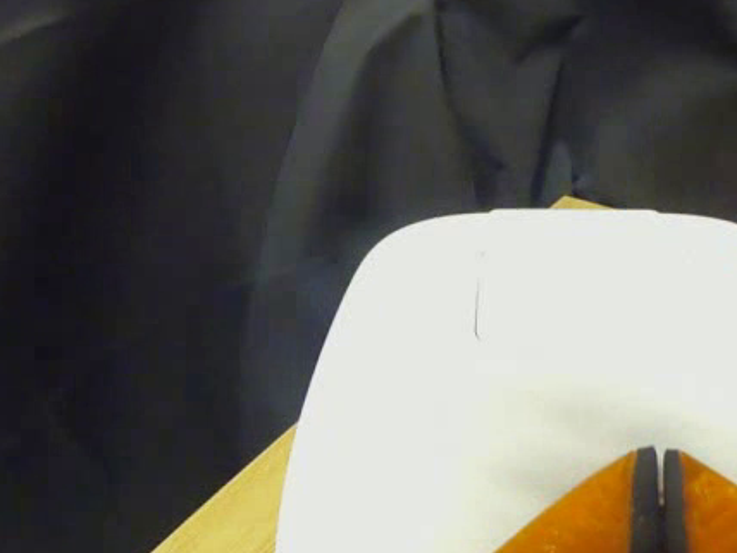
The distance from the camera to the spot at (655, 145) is 0.51 metres.
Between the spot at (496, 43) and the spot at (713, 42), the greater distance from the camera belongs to the spot at (496, 43).
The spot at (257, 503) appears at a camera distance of 0.39 metres.
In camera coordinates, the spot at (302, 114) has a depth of 0.61 metres.
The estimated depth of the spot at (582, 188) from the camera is 0.64 metres.
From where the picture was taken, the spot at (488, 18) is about 0.57 metres away.
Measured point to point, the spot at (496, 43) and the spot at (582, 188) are 0.23 metres apart.
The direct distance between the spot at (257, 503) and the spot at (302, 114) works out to 0.45 metres.
